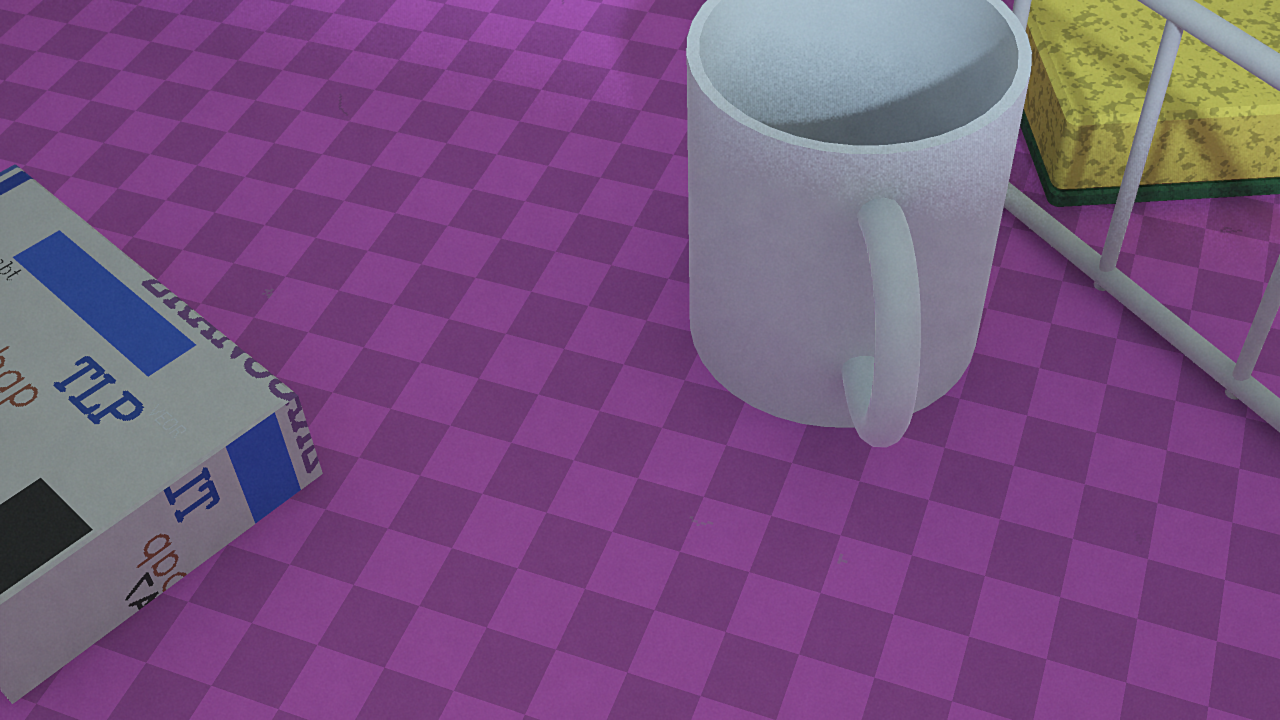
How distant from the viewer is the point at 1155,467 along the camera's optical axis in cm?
36.7

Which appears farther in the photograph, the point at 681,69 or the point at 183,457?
the point at 681,69

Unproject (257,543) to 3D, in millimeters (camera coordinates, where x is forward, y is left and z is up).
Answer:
(360, 96, -46)

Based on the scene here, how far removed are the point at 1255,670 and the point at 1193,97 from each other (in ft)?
0.562

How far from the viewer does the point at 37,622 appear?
324 mm

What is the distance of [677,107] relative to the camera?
474 mm

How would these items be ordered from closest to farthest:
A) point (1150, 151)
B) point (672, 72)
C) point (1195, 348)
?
point (1195, 348) → point (1150, 151) → point (672, 72)

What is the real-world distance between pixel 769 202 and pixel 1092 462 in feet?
0.370

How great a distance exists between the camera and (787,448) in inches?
14.77

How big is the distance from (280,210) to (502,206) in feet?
0.226

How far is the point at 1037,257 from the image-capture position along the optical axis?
420 mm

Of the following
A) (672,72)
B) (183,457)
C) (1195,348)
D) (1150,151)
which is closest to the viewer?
(183,457)

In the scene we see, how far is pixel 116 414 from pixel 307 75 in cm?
18.3

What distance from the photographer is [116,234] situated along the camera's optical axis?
1.446 ft

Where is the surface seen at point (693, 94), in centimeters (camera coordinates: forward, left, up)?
(33.7, -1.2, 6.2)

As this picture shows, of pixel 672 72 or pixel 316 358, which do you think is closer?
pixel 316 358

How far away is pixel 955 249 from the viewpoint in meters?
0.342

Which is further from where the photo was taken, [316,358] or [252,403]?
[316,358]

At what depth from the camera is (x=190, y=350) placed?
14.23 inches

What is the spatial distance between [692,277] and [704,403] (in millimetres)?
34

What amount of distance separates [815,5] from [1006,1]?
0.534 ft

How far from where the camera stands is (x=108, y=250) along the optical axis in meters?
0.388

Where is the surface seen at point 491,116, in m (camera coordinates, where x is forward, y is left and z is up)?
(0.474, 0.049, 0.080)
